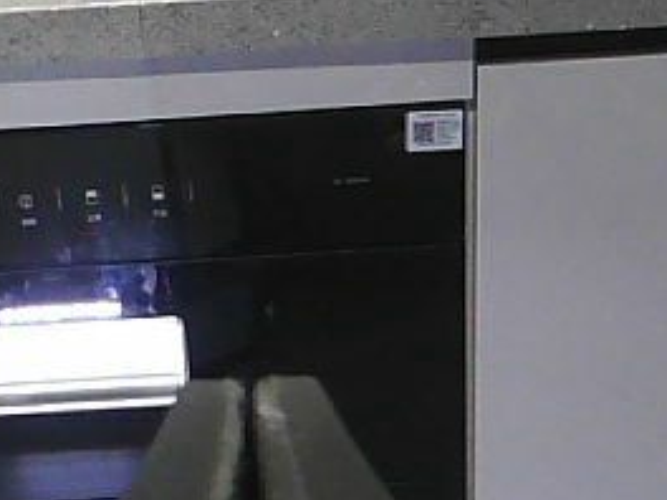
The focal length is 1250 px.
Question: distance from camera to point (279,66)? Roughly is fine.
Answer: ~856 mm

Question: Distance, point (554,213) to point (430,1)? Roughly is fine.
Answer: ~189 mm

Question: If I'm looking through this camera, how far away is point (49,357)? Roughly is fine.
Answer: ~949 mm

